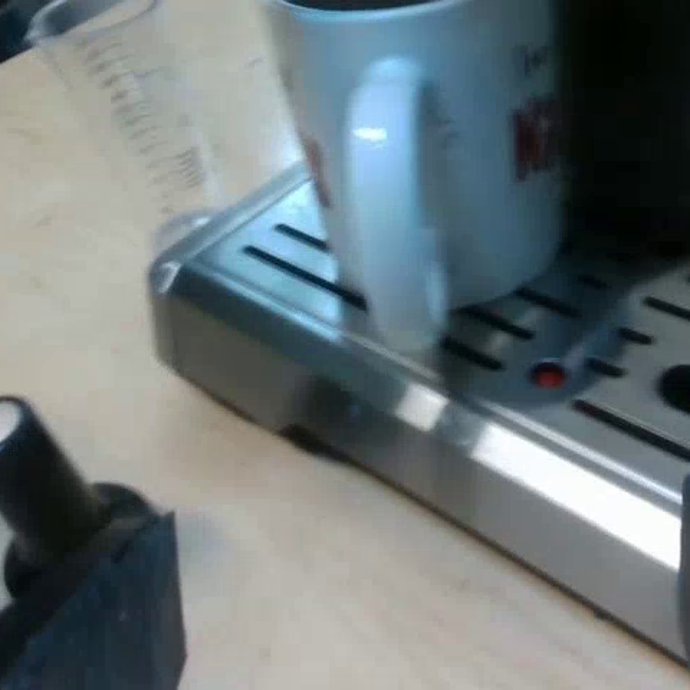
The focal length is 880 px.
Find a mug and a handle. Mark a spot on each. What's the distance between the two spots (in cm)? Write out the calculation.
Mug: at (424, 101), depth ≈ 22.1 cm
Handle: at (388, 154), depth ≈ 20.5 cm
Offset across the image ≈ 1.9 cm
Depth offset = 22.1 - 20.5 = 1.6 cm
Distance = √(offset across the image² + depth offset²) = √(1.9² + 1.6²) = 2.5 cm
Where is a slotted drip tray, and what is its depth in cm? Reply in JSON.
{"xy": [641, 367], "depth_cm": 25.3}
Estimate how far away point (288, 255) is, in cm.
31.2
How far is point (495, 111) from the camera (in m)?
0.24
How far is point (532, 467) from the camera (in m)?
0.23
